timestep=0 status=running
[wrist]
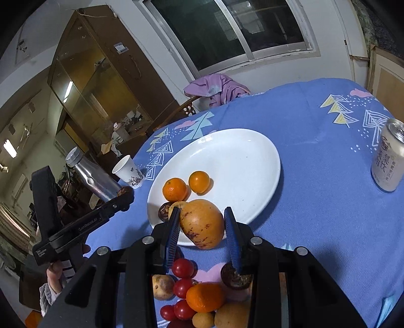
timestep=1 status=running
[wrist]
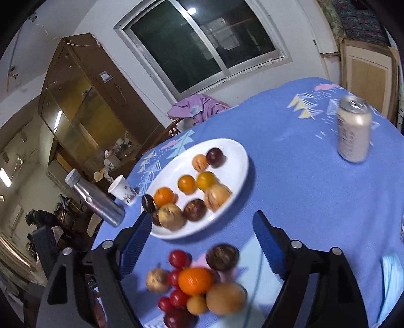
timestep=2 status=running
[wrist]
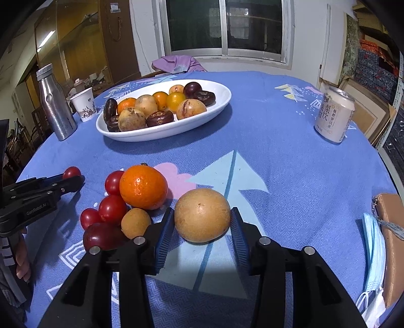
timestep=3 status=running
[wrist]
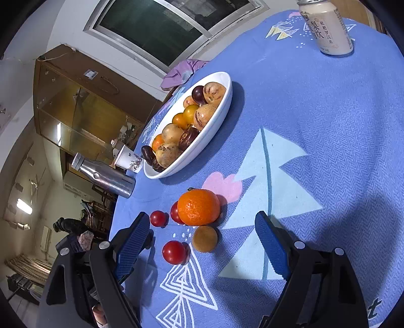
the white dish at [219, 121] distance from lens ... 8.0 in.
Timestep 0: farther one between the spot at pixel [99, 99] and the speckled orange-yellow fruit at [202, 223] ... The spot at pixel [99, 99].
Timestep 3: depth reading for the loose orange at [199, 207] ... 5.7 in.
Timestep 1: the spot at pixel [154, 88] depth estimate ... 49.7 in.
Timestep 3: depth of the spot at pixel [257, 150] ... 6.5 in.
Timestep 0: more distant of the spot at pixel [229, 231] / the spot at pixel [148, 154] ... The spot at pixel [148, 154].
